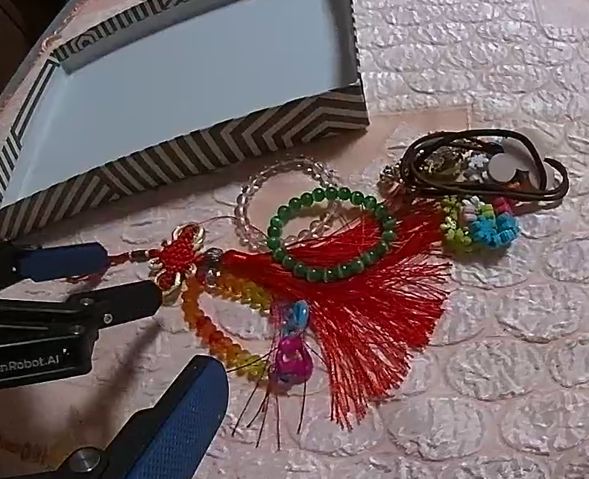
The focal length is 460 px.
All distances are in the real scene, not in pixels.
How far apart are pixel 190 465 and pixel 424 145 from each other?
19.5 cm

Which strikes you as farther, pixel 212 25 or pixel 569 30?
pixel 212 25

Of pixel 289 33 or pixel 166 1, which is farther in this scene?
pixel 166 1

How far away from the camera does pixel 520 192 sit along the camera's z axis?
0.687 ft

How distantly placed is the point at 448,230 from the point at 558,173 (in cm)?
7.3

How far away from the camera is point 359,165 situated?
0.857ft

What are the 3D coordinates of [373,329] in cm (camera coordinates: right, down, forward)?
(3.6, 4.2, 21.0)

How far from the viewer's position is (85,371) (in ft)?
0.574

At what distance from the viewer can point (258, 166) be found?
0.939 ft

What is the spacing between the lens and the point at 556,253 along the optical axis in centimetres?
19.6

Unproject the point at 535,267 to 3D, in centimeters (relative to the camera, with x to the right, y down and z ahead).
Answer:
(11.4, 1.4, 19.7)

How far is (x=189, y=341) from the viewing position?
242 millimetres

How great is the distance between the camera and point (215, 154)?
28.2 centimetres

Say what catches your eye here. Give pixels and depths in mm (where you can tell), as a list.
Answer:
- red tassel [369, 290]: 221 mm
- dark cord necklace [484, 167]

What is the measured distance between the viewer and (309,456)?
0.632 ft

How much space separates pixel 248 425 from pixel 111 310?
0.276 ft

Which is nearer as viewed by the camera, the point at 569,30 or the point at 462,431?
the point at 462,431

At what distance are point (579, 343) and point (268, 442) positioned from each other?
0.495 ft
